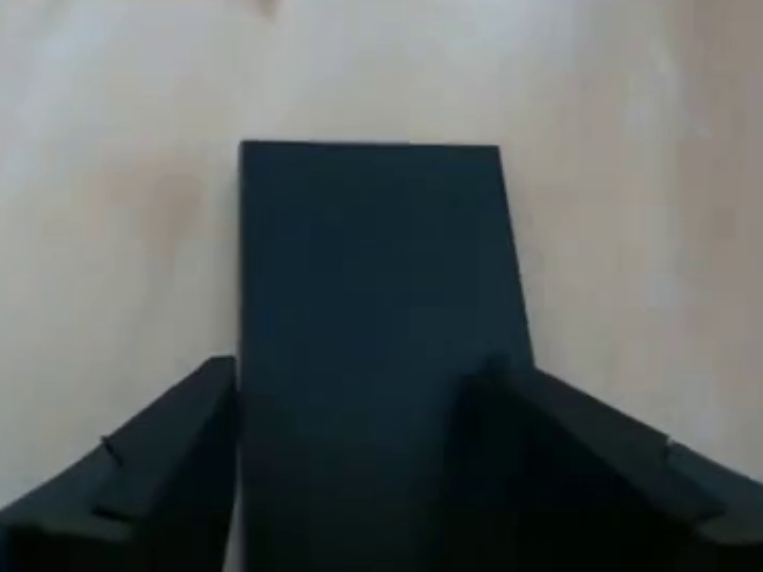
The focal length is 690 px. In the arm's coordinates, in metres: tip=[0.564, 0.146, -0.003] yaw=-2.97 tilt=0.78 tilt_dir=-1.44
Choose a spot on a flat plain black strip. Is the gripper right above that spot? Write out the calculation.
Flat plain black strip: pixel (373, 327)
Where the gripper would land: (372, 395)
Offset right in the picture ~ 0.000 m
Offset up in the picture ~ 0.010 m
Picture right, in the arm's axes = (cos(yaw), sin(yaw)) = (cos(-2.97), sin(-2.97)) = (-0.985, -0.171)
Picture up, in the arm's axes = (-sin(yaw), cos(yaw)) = (0.171, -0.985)
Move = offset right * picture right + offset up * picture up = 0.000 * (-0.985, -0.171) + 0.010 * (0.171, -0.985) = (0.002, -0.010) m
New position = tip + move = (0.564, 0.146) + (0.002, -0.010) = (0.566, 0.136) m
Distance to move = sqrt(0.002**2 + (-0.010)**2) = 0.010 m
Lined up (within 0.02 m)? 0.010 < 0.02, so yes
